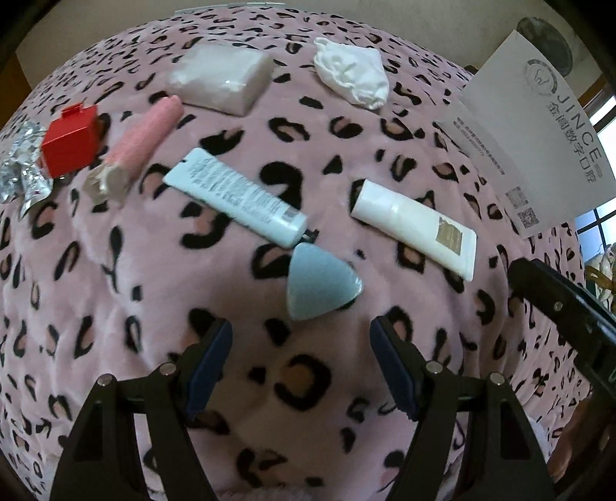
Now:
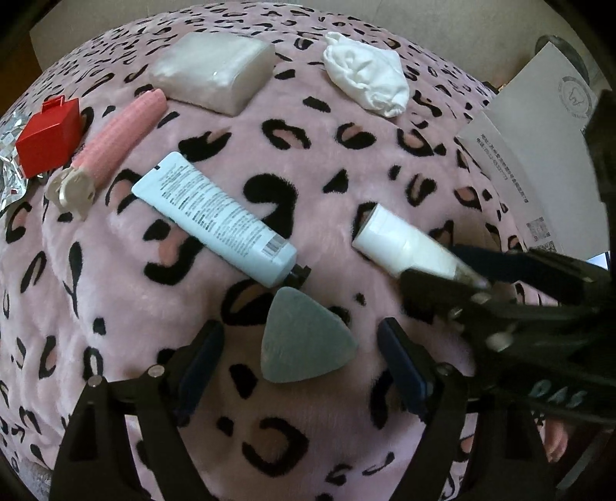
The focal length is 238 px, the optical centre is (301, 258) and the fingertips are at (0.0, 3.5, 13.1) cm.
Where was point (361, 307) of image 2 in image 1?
[362, 260]
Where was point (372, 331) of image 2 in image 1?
[373, 278]
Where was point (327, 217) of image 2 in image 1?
[329, 193]
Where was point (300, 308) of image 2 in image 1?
[315, 258]
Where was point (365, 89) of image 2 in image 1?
[352, 87]
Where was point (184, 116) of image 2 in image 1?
[200, 118]
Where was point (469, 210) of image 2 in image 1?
[447, 182]
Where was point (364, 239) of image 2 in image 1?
[360, 207]
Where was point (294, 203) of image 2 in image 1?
[301, 183]
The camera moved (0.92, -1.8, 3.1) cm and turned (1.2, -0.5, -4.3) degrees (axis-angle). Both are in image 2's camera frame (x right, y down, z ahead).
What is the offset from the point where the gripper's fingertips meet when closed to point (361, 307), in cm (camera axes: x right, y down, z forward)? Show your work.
In image 1: (362, 260)
Lens distortion: small
With the camera's turn undone = (362, 260) rotated by (-1.2, 0.5, 4.3) degrees = (364, 270)
Shift in y = 270 - 307 = -37 px
Pixels from centre = 270 - 258 = 12 px
Depth = (focal length · move down - pixels from centre · move ahead) / shift = (238 · (-1.8) - 12 · 3.1) / (-37) = (-428.4 - 37.2) / (-37) = -465.6 / (-37) = 12.6 cm
Right of the camera ≈ 3.3 cm
Down from the camera ≈ 2.7 cm
Offset = (right, down, depth) - fingertips = (3.3, 2.7, 12.6) - (0.0, 3.5, 13.1) = (3.3, -0.8, -0.5) cm
Would the fingertips close on that exact spot? maybe
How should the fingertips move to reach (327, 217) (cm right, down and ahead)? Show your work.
In image 1: (329, 193)
Lens distortion: too large to triangulate
Depth ≈ 13.2 cm
Right of the camera = (x - centre x) · depth / focal length = (327 - 301) · 13.2 / 238 = 1.4 cm
Down from the camera = (y - centre y) · depth / focal length = (217 - 258) · 13.2 / 238 = -2.3 cm
Offset = (right, down, depth) - fingertips = (1.4, -2.3, 13.2) - (0.0, 3.5, 13.1) = (1.4, -5.8, 0.1) cm
Would the fingertips close on that exact spot? no
